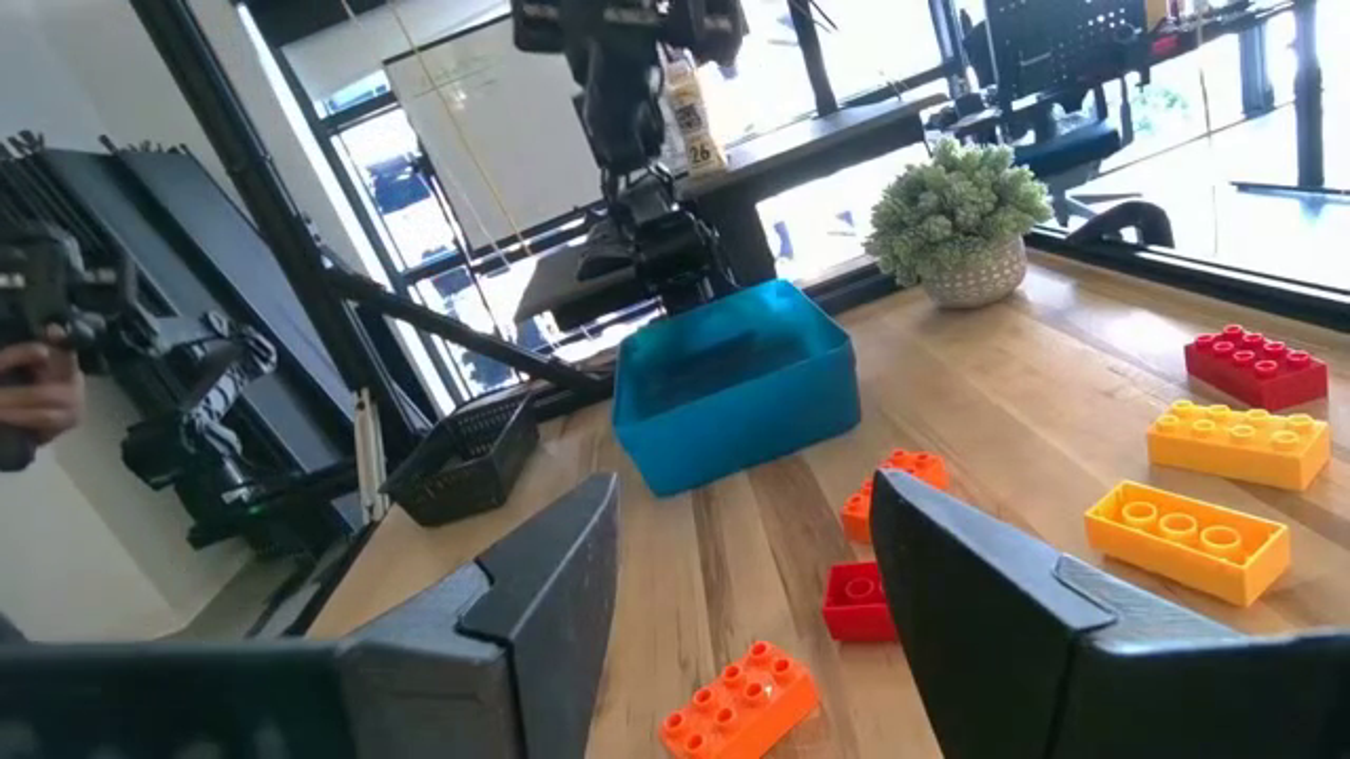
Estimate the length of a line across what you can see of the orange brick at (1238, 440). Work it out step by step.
Physical size ≈ 3.4 cm
Opposite edges: (1235, 478), (1242, 411)
Size in pixels = √((1242 - 1235)² + (478 - 411)²) = 67 px
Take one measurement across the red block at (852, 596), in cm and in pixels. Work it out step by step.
Physical size ≈ 3.6 cm
Opposite edges: (843, 563), (865, 640)
Size in pixels = √((865 - 843)² + (640 - 563)²) = 80 px
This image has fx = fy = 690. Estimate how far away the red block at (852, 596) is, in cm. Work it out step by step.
Depth = focal length × physical size / size in pixels = 690 × 3.6 / 80 = 31.1 cm
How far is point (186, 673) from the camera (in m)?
0.035
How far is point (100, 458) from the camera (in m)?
2.602
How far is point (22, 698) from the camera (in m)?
0.036
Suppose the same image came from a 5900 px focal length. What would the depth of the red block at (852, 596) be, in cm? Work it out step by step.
Depth = focal length × physical size / size in pixels = 5900 × 3.6 / 80 = 265.5 cm
